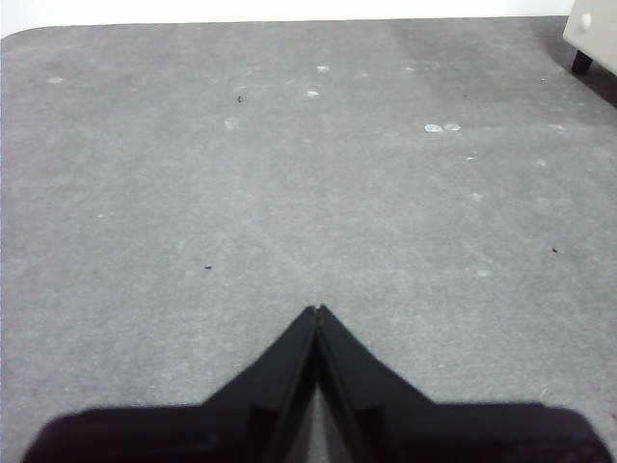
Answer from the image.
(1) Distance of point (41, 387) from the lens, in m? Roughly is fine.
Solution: Approximately 0.21 metres.
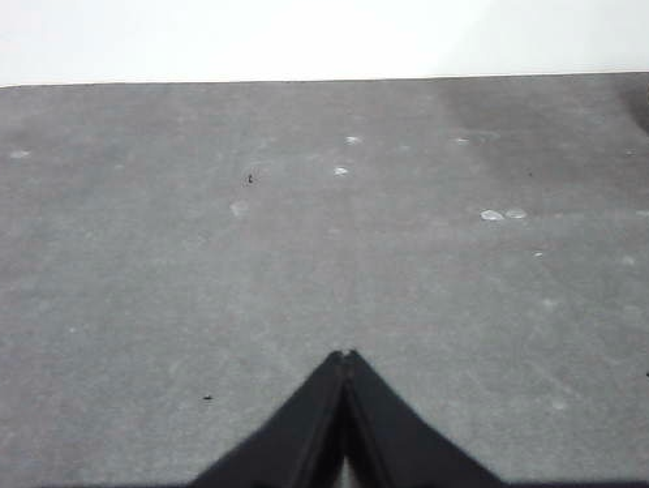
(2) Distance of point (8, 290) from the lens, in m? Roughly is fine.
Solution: Approximately 0.37 metres.
